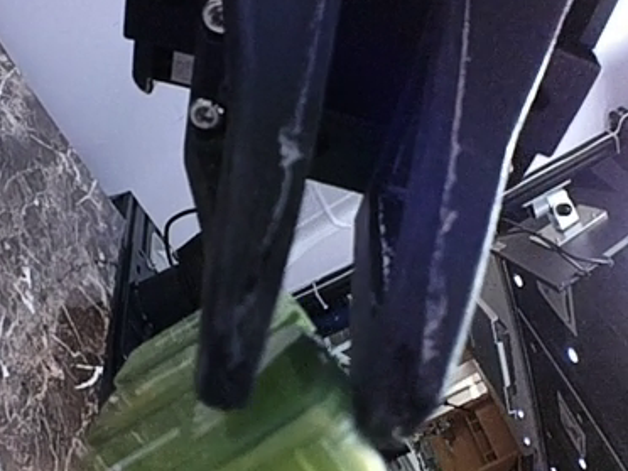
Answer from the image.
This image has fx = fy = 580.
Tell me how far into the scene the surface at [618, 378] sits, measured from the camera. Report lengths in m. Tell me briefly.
About 4.499 metres.
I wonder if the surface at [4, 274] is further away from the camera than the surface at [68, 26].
no
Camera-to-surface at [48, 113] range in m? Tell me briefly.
Close to 0.604 metres.
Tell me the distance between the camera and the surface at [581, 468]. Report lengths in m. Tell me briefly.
Close to 5.174 metres.
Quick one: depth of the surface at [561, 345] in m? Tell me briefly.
I'd estimate 5.291 metres.
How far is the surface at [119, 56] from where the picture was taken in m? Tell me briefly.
Somewhere near 0.657 metres.
